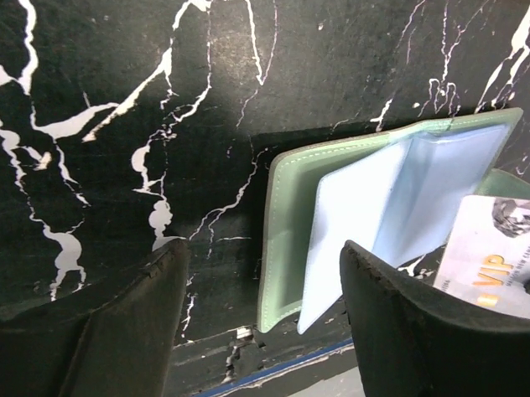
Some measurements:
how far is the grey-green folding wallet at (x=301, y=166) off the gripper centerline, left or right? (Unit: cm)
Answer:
1.6 centimeters right
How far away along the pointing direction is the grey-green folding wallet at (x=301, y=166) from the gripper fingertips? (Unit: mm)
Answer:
about 16 millimeters
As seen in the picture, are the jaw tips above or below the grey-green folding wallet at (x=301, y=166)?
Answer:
below
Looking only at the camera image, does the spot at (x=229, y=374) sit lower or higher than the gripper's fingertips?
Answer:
lower
